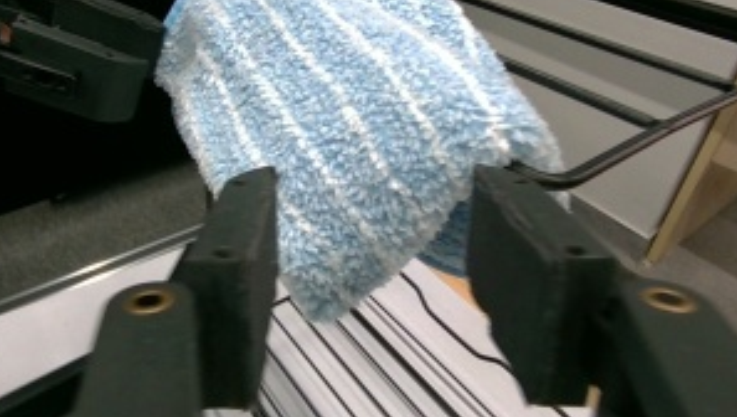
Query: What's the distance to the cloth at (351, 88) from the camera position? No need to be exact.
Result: 15 centimetres
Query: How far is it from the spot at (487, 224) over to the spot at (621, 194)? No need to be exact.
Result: 148 centimetres
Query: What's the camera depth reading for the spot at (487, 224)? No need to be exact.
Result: 10 centimetres
